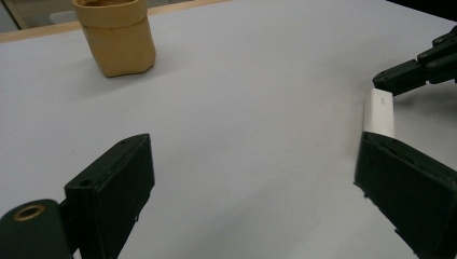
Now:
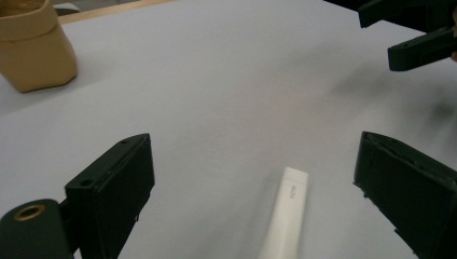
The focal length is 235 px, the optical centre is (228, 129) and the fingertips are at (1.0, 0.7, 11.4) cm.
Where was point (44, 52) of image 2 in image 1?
[133, 40]
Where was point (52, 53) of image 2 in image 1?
[139, 42]
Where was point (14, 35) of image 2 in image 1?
[113, 23]
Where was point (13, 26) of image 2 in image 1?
[114, 15]
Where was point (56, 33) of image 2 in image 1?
[145, 24]
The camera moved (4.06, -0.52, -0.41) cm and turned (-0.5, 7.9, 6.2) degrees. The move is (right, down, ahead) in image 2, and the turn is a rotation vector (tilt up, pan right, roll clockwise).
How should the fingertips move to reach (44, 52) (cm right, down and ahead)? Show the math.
Match in image 1: (133, 40)
Lens distortion: small
Without the rotation = (133, 40) rotated by (0.5, -7.9, -6.2) degrees = (82, 45)
Disparity in x = 82 − 44 = 38 px
Pixels from centre = 82 − 228 = -146 px
Depth = (focal length × move right − pixels from centre × move ahead) / disparity = (235 × 4.06 − (-146) × (-0.41)) / 38 = (954.1 − 59.86) / 38 = 894.24 / 38 = 23.5 cm
Right of the camera ≈ -18.6 cm
Down from the camera ≈ -7.8 cm
Offset = (right, down, depth) − fingertips = (-18.6, -7.8, 23.5) − (1.0, 0.7, 11.4) = (-19.6, -8.5, 12.1) cm
Would the fingertips close on that exact spot? no
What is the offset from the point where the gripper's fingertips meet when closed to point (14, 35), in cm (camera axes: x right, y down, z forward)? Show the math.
Match in image 1: (113, 23)
Lens distortion: small
Without the rotation = (113, 23) rotated by (0.5, -7.9, -6.2) degrees = (57, 27)
Disparity in x = 57 − 14 = 43 px
Pixels from centre = 57 − 228 = -171 px
Depth = (focal length × move right − pixels from centre × move ahead) / disparity = (235 × 4.06 − (-171) × (-0.41)) / 43 = (954.1 − 70.11) / 43 = 883.99 / 43 = 20.6 cm
Right of the camera ≈ -18.9 cm
Down from the camera ≈ -8.4 cm
Offset = (right, down, depth) − fingertips = (-18.9, -8.4, 20.6) − (1.0, 0.7, 11.4) = (-19.9, -9.1, 9.2) cm
Would the fingertips close on that exact spot? no
